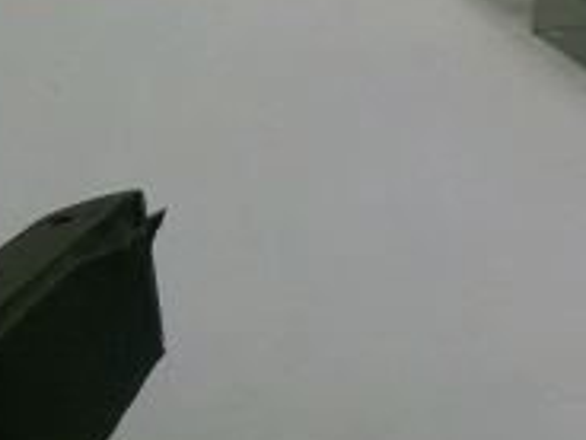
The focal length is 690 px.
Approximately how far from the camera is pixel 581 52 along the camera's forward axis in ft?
1.03

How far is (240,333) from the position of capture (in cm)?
18.9

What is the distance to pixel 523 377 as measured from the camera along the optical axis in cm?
17.1

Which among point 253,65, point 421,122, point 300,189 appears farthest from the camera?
point 253,65

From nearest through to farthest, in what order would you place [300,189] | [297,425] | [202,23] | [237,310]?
[297,425] < [237,310] < [300,189] < [202,23]

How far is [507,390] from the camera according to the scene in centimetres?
16.8

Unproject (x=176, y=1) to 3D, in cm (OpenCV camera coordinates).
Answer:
(-6.0, -11.6, 38.2)

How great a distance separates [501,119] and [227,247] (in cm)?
13.0

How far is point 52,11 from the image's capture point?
0.37m

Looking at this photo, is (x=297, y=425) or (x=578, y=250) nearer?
(x=297, y=425)

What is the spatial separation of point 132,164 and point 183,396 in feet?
0.35

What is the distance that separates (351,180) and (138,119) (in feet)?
0.30

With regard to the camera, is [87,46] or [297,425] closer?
[297,425]

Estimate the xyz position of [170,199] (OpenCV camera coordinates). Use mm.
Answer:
(-39, -7, 239)

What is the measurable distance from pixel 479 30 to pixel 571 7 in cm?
5.0

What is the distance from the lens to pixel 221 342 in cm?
18.8

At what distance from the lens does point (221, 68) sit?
0.32 m

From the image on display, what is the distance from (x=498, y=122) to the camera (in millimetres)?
273

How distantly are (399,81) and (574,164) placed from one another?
90 mm

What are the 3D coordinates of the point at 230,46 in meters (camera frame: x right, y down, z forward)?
(-0.028, -0.082, 0.335)

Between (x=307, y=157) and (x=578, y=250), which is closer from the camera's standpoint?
(x=578, y=250)

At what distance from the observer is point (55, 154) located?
0.26 m

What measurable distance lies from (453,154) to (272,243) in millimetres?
82
